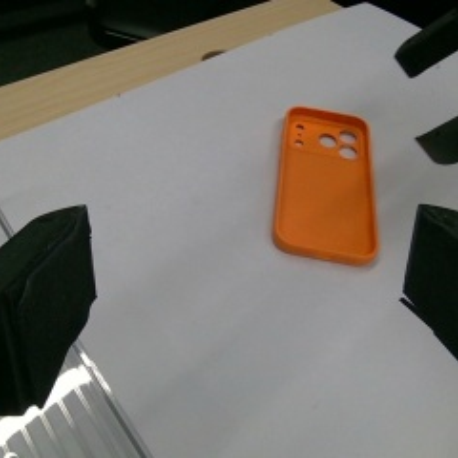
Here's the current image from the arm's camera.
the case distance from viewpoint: 33.3 centimeters.
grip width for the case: 8.1 centimeters.
